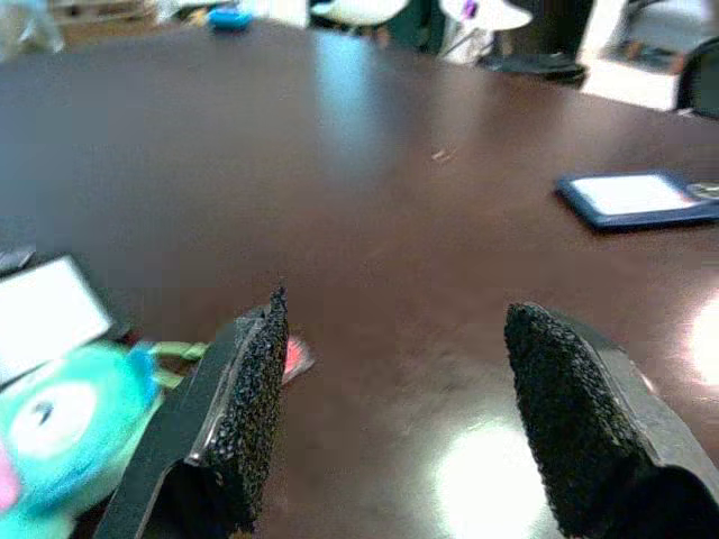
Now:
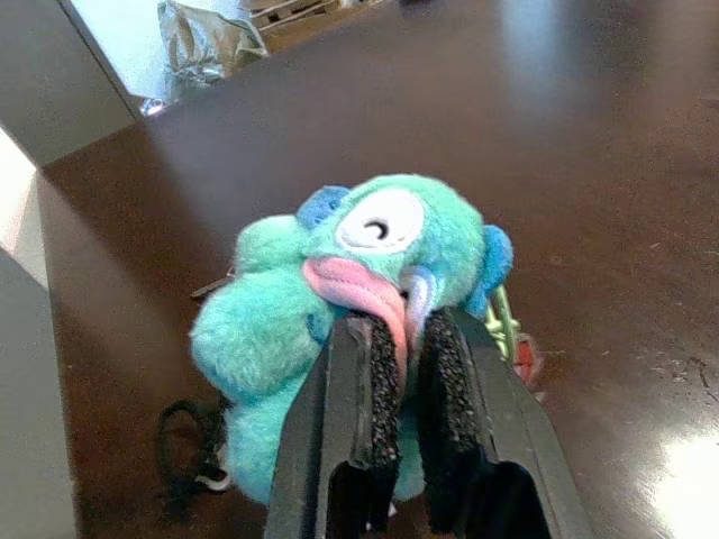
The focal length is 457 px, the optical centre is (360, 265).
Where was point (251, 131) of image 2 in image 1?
[35, 124]
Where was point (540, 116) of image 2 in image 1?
[317, 151]
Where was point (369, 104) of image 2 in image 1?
[171, 118]
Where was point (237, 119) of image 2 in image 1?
[19, 108]
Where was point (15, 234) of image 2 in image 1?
out of view
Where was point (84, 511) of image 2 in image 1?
out of view
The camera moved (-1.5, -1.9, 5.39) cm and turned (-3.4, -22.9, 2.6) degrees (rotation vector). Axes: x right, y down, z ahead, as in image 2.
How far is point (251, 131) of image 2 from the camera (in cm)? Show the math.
Match in image 1: (35, 124)
Lens distortion: small
Corrected for the turn = (35, 124) rotated by (3.4, 22.9, -2.6) degrees = (250, 129)
Disparity in y = 129 - 131 = -2 px, too small to triangulate
Depth ≈ 49.8 cm
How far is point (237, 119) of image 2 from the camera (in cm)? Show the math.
Match in image 1: (19, 108)
Lens distortion: small
Corrected for the turn = (19, 108) rotated by (3.4, 22.9, -2.6) degrees = (238, 118)
Disparity in x = 238 - 237 = 1 px, too small to triangulate
Depth ≈ 54.5 cm
